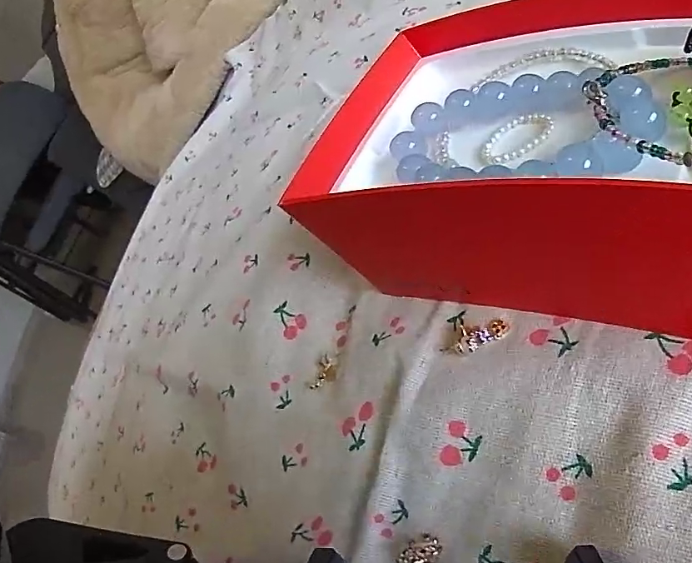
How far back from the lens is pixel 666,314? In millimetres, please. around 107 millimeters
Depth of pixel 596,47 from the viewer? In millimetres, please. around 140 millimeters
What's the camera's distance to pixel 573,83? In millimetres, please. around 130 millimeters
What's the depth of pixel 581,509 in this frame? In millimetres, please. around 107 millimeters
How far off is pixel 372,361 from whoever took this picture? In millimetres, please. around 181 millimeters
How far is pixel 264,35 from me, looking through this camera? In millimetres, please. around 509 millimeters
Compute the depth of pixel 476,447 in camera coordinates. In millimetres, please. around 136 millimeters
